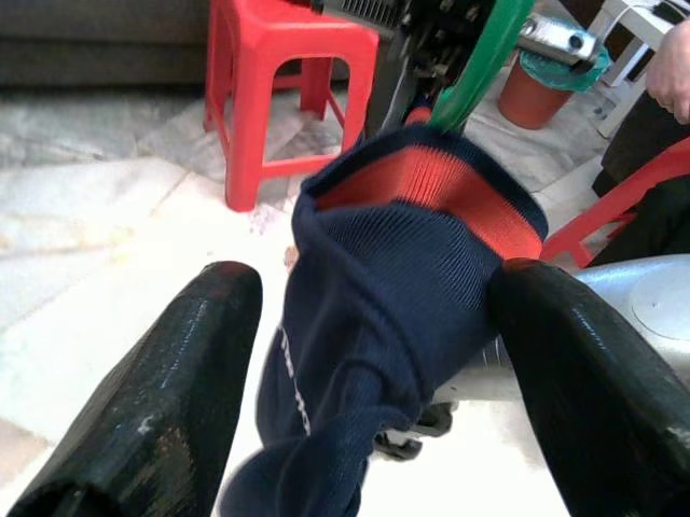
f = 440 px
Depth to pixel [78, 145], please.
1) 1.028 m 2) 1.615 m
1
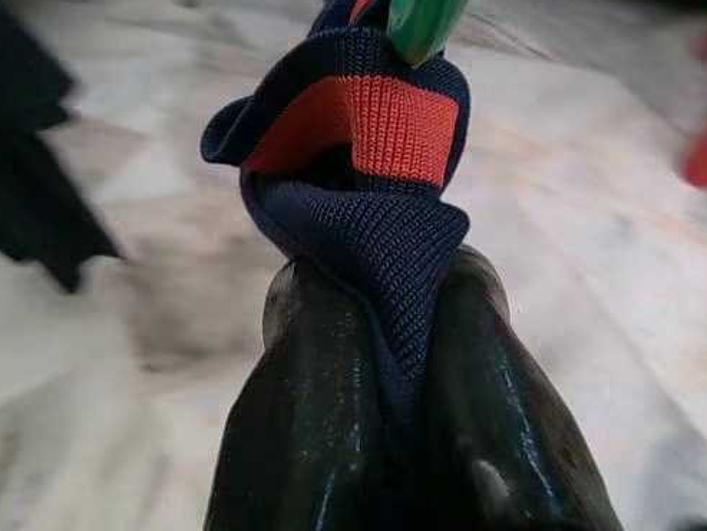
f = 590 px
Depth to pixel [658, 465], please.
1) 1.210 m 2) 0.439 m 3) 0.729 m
3
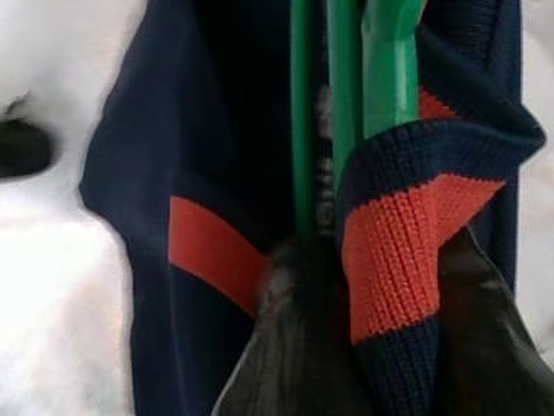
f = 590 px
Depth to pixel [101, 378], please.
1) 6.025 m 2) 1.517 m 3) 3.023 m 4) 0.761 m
4
